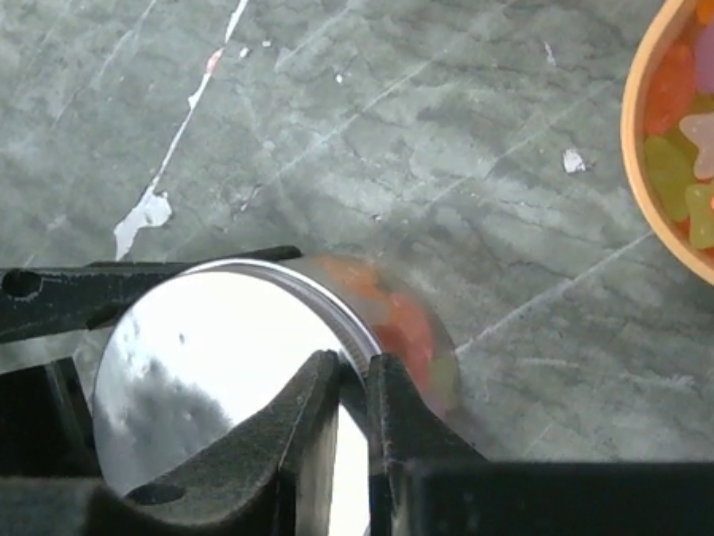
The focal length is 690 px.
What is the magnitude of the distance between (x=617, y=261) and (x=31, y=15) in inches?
9.05

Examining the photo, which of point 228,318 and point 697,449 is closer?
point 228,318

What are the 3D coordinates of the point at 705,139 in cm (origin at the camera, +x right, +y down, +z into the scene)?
(8.0, -3.0, 15.5)

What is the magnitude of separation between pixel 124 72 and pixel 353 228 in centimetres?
10.5

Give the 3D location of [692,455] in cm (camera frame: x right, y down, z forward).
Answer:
(9.1, 5.1, 18.1)

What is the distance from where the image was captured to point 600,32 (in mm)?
181

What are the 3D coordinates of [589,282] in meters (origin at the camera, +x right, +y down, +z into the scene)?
(0.064, 0.004, 0.189)

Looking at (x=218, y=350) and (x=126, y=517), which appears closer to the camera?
(x=126, y=517)

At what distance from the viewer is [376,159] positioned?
212 mm

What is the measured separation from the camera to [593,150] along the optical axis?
0.606ft

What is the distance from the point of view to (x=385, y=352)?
6.08 inches

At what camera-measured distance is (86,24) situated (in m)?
0.254

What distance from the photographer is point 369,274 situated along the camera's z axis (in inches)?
7.99

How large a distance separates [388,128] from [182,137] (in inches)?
3.04

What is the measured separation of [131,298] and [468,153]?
0.104 meters

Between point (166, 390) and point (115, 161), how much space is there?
118mm

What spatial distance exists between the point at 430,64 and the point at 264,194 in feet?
0.225

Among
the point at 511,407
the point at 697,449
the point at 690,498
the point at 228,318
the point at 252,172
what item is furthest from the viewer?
the point at 252,172

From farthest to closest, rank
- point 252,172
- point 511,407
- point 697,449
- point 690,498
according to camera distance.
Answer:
point 252,172
point 511,407
point 697,449
point 690,498

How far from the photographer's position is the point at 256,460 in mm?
87

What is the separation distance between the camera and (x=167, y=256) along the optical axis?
0.250m

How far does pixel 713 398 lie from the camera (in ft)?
0.583

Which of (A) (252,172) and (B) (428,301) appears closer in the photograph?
(B) (428,301)
